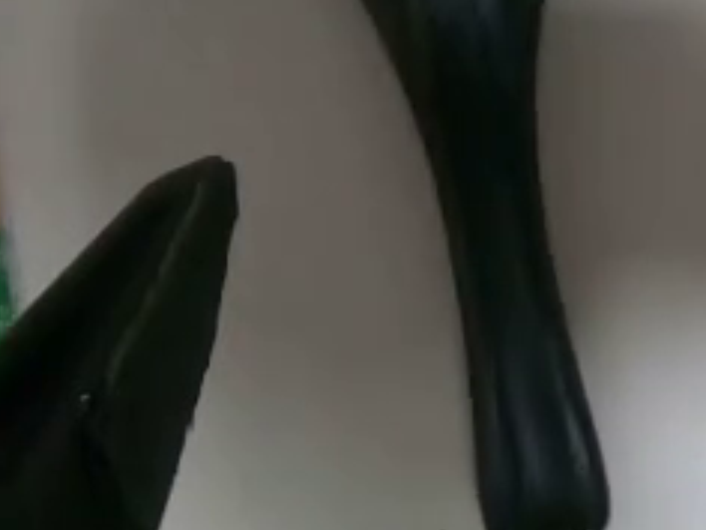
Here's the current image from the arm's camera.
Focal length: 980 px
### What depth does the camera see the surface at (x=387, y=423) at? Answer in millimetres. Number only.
188

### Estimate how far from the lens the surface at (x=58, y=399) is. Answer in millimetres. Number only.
90

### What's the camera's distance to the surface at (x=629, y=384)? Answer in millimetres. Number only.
180

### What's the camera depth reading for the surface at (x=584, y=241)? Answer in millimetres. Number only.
174

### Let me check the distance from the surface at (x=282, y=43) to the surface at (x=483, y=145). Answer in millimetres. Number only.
42

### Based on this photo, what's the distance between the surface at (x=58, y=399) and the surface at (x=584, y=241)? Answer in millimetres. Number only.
109

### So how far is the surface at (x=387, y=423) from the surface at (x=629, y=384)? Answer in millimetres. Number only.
46

